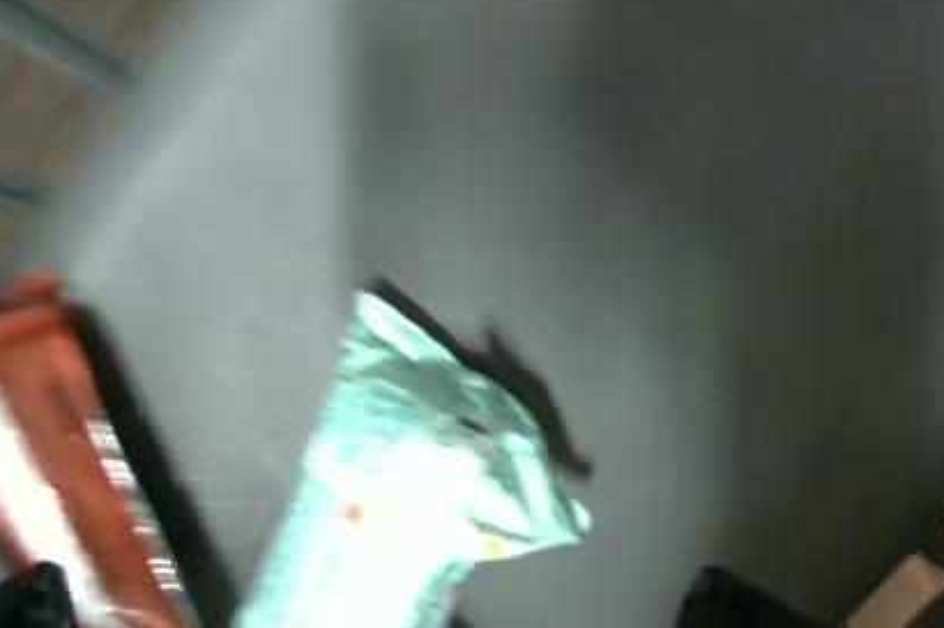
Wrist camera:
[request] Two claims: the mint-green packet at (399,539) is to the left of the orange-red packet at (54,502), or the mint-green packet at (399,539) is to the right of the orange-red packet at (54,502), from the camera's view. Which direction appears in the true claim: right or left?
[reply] Right.
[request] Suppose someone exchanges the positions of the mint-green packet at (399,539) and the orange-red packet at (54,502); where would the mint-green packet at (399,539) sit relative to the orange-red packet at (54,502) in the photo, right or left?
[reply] Left.
